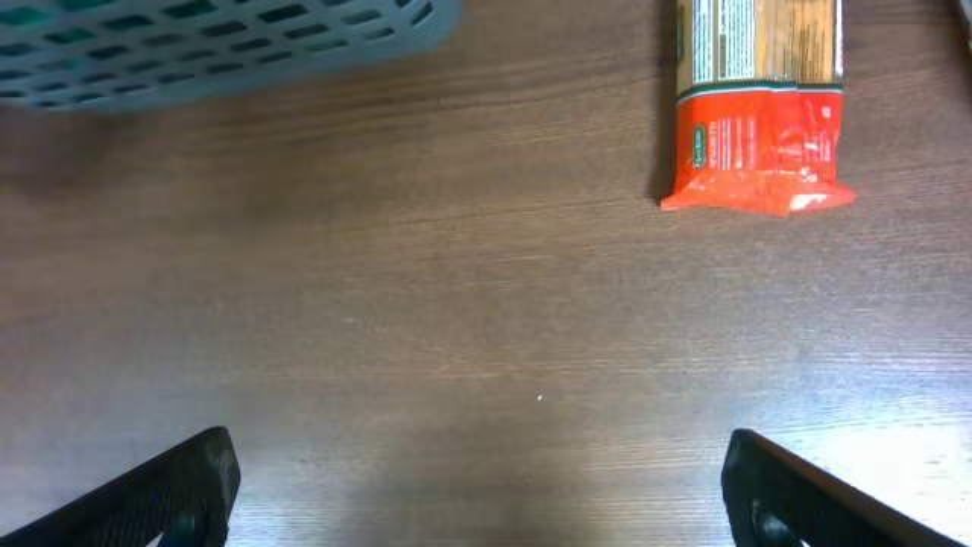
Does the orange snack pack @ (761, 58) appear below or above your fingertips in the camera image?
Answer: above
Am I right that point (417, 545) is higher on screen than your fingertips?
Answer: no
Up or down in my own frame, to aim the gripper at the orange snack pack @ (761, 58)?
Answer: up
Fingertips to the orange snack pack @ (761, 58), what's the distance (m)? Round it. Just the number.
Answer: 0.28
